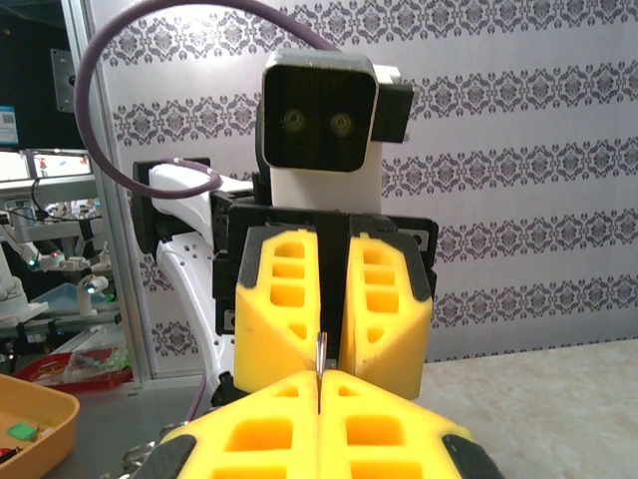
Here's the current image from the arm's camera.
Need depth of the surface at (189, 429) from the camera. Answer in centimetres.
Roughly 6.6 cm from the viewpoint.
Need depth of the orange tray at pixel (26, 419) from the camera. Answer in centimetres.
Roughly 60.1 cm from the viewpoint.
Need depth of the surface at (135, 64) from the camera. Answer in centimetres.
Roughly 66.3 cm from the viewpoint.
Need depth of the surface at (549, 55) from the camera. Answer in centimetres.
Roughly 69.2 cm from the viewpoint.
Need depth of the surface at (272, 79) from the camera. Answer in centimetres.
Roughly 14.5 cm from the viewpoint.
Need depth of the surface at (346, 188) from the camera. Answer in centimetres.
Roughly 18.1 cm from the viewpoint.
